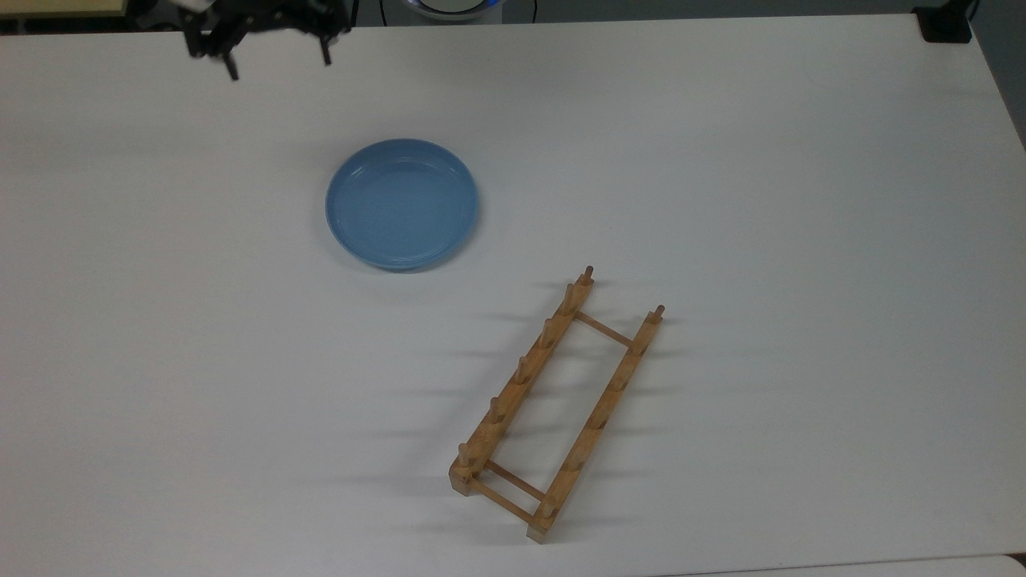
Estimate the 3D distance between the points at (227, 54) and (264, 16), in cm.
6.5
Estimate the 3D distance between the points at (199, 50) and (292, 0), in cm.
10.5
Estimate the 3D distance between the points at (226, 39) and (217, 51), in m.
0.024
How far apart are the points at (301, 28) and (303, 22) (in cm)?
0.7
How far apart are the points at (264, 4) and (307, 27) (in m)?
0.068
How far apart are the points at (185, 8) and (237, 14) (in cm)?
4.3
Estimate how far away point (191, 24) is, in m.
0.642
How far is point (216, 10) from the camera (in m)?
0.637
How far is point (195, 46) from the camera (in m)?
0.666
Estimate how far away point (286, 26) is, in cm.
67.5
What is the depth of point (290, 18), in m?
0.658
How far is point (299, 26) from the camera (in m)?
0.671
